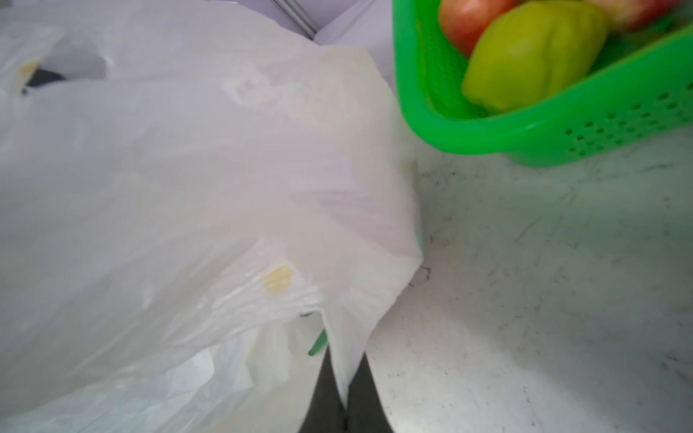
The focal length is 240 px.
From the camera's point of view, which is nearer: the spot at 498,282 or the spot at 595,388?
spot at 595,388

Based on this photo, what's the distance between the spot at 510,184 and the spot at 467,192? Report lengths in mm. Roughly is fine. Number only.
30

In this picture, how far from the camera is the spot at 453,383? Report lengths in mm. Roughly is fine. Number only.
165

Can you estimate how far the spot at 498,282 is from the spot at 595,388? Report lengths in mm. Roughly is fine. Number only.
61

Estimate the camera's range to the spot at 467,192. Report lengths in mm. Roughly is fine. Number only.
203

